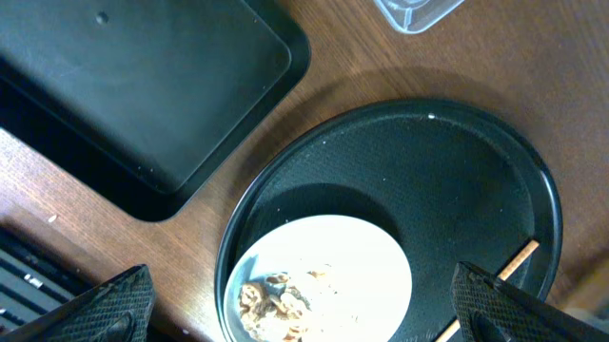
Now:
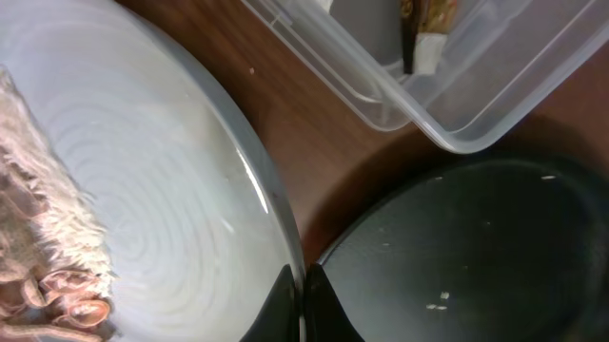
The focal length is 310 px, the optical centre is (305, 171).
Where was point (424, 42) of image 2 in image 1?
out of view
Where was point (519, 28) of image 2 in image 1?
out of view
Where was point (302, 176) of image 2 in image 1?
[327, 73]
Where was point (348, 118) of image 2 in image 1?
[375, 23]
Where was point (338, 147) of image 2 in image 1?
[362, 50]
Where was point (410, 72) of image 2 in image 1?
out of view
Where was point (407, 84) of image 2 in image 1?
out of view
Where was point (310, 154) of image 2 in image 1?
[337, 52]
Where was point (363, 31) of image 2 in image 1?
out of view
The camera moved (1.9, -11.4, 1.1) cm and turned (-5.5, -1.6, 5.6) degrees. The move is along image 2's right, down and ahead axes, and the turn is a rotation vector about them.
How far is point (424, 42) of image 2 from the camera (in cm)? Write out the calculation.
Same point in image 1: out of view, so can't triangulate
Depth ≈ 18.1 cm
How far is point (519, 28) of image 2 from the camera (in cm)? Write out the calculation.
Same point in image 1: out of view, so can't triangulate
Depth ≈ 22.8 cm
